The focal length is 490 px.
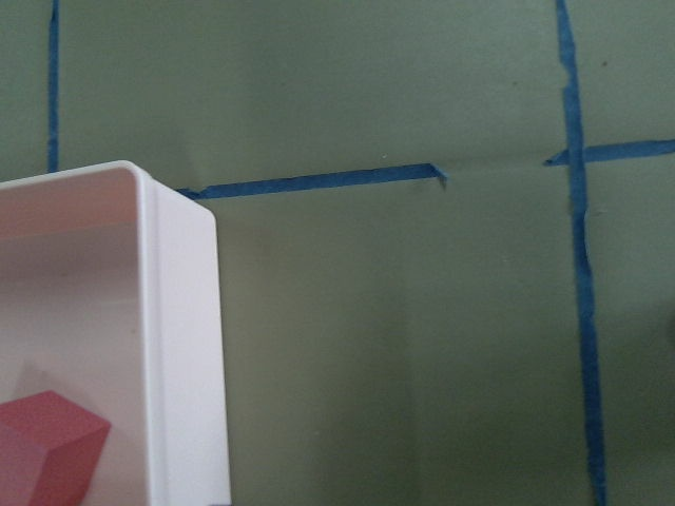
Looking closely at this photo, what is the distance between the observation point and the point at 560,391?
0.306m

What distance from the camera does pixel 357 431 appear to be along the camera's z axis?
0.329m

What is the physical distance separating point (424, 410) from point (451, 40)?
0.832 feet

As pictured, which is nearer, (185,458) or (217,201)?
(185,458)

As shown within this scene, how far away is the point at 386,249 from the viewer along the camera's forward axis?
13.19 inches

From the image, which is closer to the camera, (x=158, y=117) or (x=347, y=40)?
(x=347, y=40)

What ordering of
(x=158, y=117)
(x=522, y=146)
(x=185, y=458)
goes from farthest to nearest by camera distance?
1. (x=158, y=117)
2. (x=522, y=146)
3. (x=185, y=458)

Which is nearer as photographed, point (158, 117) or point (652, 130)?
point (652, 130)

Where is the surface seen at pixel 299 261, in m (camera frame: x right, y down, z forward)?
(-0.028, 0.008, 0.347)

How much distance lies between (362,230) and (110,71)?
244 mm

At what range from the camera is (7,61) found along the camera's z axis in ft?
1.352

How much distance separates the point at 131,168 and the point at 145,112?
0.453ft

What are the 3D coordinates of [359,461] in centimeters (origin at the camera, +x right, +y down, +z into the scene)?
(1.4, 14.1, 32.7)

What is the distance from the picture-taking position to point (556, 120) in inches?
12.61

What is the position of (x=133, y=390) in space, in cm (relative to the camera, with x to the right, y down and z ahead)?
(-15.1, 10.3, 36.0)

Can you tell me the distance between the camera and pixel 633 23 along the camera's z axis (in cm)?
31.5

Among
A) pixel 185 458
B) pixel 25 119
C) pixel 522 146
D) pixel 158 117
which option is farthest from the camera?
pixel 25 119

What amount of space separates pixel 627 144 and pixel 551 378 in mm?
157

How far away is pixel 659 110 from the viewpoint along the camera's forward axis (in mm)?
308

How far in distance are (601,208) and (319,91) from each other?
0.681ft

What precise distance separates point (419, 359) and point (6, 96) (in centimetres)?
40.0

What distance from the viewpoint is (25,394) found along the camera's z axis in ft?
1.237

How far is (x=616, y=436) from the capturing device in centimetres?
29.8
